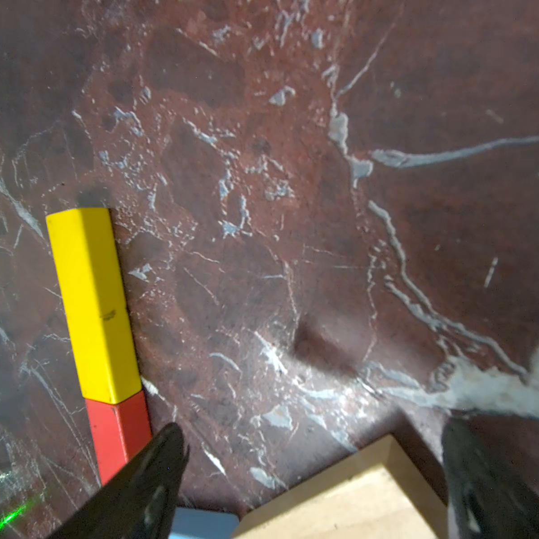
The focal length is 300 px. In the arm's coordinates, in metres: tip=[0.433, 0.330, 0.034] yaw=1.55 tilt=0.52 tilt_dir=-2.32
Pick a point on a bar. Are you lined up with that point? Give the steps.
Bar: pixel (354, 495)
Going straight down, the gripper lands at: (334, 403)
Gap right in the image: about 0.012 m
Gap up in the image: about -0.020 m
Image right, in the arm's axes = (cos(yaw), sin(yaw)) = (cos(1.55), sin(1.55)) = (0.021, 1.000)
Image up, in the arm's axes = (-sin(yaw), cos(yaw)) = (-1.000, 0.021)
Move = gap right * image right + gap up * image up = 0.012 * (0.021, 1.000) + (-0.020) * (-1.000, 0.021) = (0.020, 0.012) m
New position = tip + move = (0.433, 0.330) + (0.020, 0.012) = (0.453, 0.342) m
Length of the move = sqrt(0.020^2 + 0.012^2) = 0.023 m
Lined up (within 0.02 m)? 0.023 >= 0.02, so no
